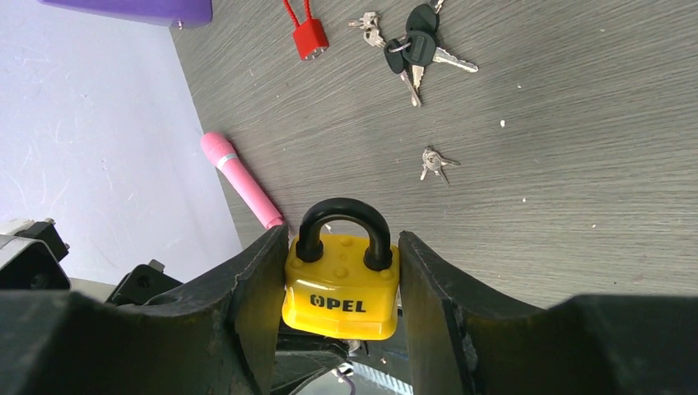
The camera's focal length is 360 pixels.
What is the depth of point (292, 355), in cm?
17.7
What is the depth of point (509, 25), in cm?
24.7
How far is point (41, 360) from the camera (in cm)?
3.2
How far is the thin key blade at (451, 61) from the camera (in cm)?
28.3
